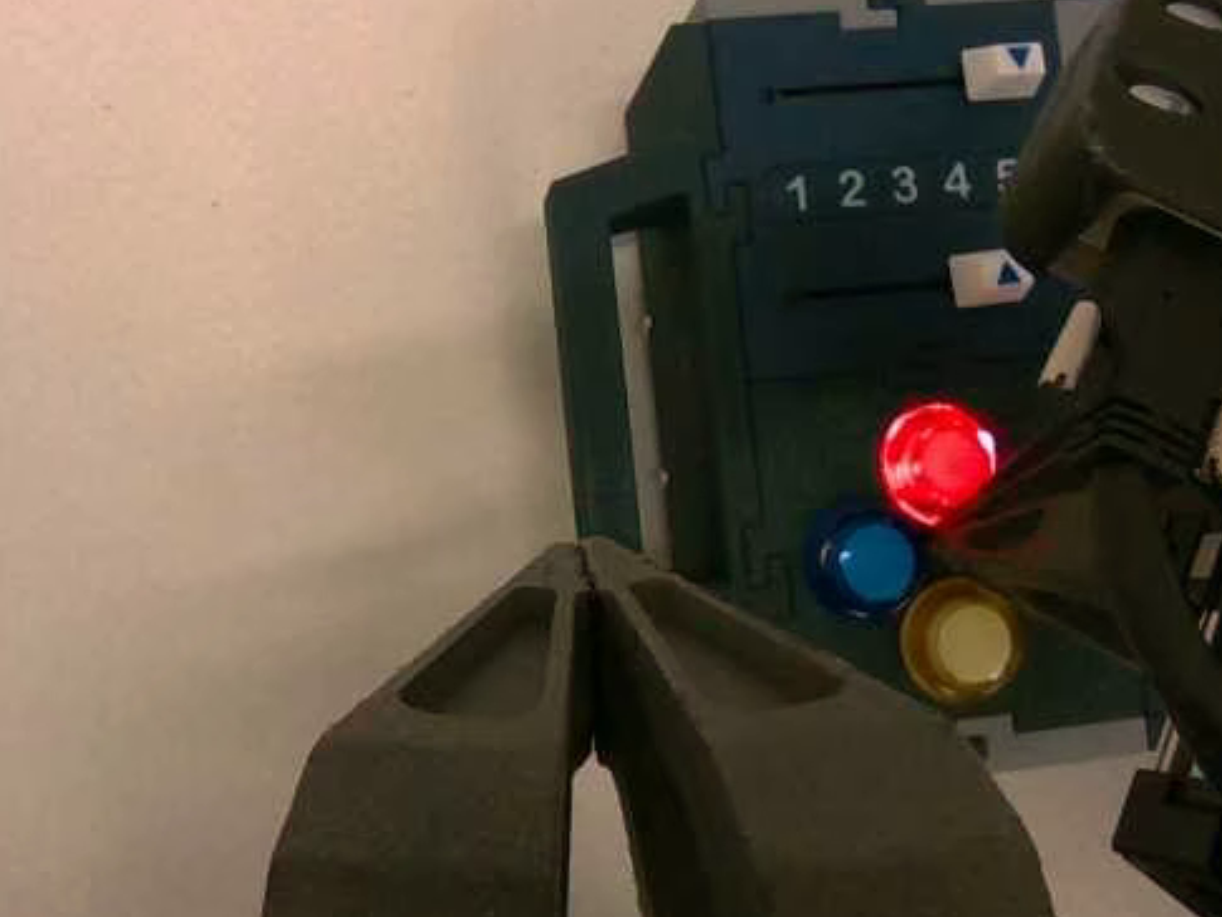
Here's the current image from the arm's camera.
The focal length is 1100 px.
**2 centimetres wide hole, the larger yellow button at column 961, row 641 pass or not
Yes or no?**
No

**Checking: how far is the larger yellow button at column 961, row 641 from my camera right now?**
28.1 centimetres

